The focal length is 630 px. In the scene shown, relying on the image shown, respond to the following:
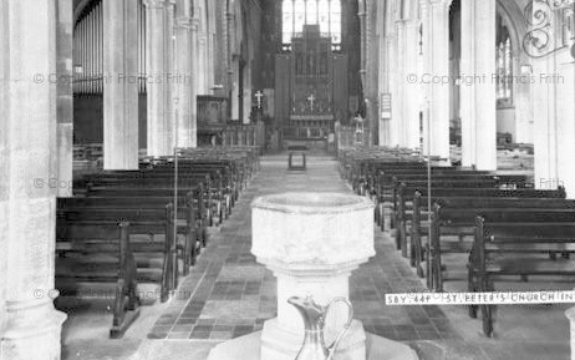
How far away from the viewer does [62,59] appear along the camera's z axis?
8.93 m

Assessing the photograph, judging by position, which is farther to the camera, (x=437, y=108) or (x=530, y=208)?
(x=437, y=108)

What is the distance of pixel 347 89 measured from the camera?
31.3 m

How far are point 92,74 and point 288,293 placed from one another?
74.7ft

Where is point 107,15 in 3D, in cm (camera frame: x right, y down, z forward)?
(-344, -315, 1220)

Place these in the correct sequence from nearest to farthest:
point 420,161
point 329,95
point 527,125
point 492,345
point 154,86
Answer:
point 492,345 < point 420,161 < point 154,86 < point 527,125 < point 329,95

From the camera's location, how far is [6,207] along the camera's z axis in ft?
12.3

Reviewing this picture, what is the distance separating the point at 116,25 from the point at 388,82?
13.6 metres

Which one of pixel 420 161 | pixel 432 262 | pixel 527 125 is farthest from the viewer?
pixel 527 125

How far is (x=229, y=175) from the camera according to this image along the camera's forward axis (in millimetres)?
11359

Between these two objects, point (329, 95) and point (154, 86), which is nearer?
point (154, 86)

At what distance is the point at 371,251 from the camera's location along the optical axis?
3525 mm

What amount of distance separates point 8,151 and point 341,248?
6.71ft

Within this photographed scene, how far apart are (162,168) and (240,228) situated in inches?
83.5

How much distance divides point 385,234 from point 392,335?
4433 mm

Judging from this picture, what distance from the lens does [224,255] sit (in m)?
7.47

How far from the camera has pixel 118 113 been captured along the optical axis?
1217 cm

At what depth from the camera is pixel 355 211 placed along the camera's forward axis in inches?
135

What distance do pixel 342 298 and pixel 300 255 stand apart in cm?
49

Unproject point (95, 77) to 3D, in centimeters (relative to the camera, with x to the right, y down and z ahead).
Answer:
(-721, -383, 2394)

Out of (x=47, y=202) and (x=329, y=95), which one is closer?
(x=47, y=202)

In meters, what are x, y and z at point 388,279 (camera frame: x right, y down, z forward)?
(1.03, 1.01, 6.32)

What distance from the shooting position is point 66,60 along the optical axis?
29.4 feet
